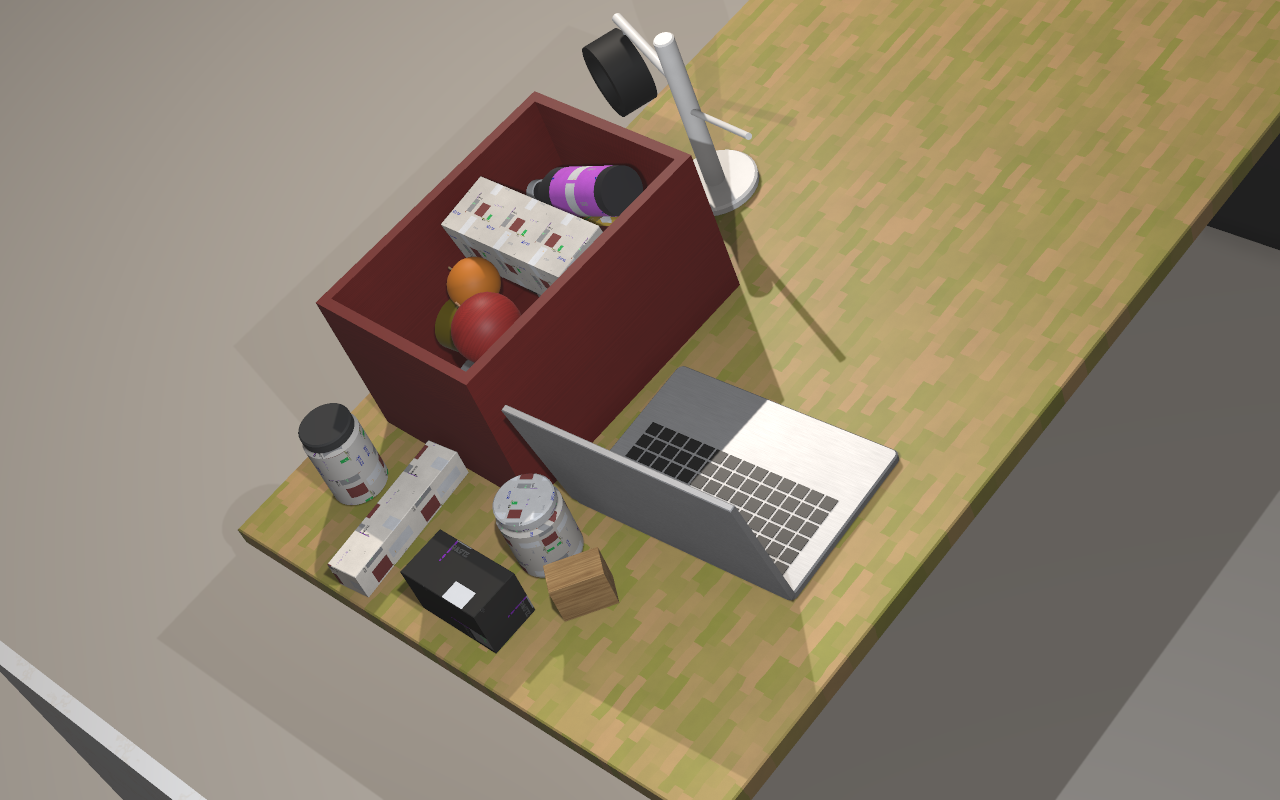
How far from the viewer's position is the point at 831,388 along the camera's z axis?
235.7cm

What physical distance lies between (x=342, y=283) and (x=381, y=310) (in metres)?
0.072

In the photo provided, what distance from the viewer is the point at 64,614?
11.760 ft

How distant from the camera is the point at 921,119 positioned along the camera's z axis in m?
2.596

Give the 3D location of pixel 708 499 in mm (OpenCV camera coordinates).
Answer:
(68, 98, 2045)

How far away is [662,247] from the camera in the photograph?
237.0 cm

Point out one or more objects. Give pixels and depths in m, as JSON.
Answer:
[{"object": "jar", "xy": [343, 454], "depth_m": 2.385}]

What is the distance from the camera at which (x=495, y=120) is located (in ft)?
13.464

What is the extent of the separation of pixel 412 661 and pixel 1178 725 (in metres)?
1.190

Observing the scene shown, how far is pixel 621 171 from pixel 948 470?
50.9cm

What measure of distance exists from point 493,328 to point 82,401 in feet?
6.047

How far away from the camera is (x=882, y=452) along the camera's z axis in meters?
2.261

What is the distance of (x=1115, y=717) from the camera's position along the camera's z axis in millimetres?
2871

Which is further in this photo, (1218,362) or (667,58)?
(1218,362)

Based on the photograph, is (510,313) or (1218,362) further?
(1218,362)

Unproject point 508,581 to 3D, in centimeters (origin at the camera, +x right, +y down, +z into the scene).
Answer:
(-14.1, 19.5, 222.3)

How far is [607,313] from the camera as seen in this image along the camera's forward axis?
234.2 centimetres
